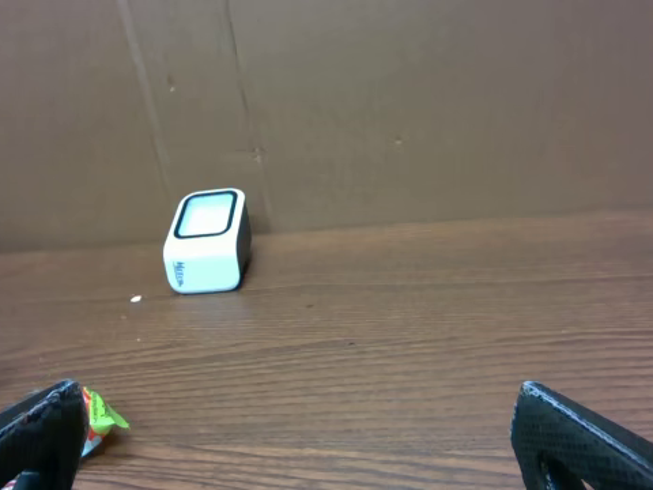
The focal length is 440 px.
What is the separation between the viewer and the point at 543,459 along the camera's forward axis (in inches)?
3.40

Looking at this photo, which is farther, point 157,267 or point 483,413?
point 157,267

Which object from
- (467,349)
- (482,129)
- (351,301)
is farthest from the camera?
(482,129)

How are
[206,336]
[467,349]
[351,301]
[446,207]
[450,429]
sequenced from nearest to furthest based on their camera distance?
[450,429]
[467,349]
[206,336]
[351,301]
[446,207]

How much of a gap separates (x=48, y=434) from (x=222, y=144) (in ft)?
1.863

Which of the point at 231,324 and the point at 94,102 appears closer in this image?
the point at 231,324

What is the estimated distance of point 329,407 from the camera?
34.1 cm

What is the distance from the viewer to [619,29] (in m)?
0.507

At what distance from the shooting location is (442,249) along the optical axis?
55.0cm

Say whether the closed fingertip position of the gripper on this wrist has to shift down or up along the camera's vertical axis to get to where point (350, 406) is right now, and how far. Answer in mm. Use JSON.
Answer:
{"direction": "down", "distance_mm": 89}

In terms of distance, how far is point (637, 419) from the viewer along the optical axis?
305 millimetres

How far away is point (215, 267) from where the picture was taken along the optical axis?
1.652 feet

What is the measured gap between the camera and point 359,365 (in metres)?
0.381

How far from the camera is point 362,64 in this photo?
1.798 feet

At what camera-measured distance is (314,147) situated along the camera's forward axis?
1.966ft

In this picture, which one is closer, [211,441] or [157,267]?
[211,441]

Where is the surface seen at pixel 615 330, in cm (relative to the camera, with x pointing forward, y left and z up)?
(38.8, -24.4, -7.2)

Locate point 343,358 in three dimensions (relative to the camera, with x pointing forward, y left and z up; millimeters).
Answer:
(390, -14, -100)

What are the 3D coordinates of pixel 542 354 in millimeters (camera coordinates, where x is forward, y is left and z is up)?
(369, -174, -89)

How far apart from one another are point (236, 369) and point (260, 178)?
31.3 cm

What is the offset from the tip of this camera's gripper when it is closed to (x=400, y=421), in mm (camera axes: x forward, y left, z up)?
(228, -60, -93)

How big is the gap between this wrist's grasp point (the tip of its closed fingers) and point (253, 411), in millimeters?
273

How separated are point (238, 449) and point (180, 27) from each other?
0.501 metres

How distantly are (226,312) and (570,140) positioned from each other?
46.6cm

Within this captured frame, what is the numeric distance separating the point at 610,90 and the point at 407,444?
47.9cm

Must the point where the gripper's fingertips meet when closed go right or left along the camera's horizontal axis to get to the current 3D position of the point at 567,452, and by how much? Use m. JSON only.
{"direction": "right", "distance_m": 0.048}

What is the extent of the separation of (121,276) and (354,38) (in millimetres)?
434
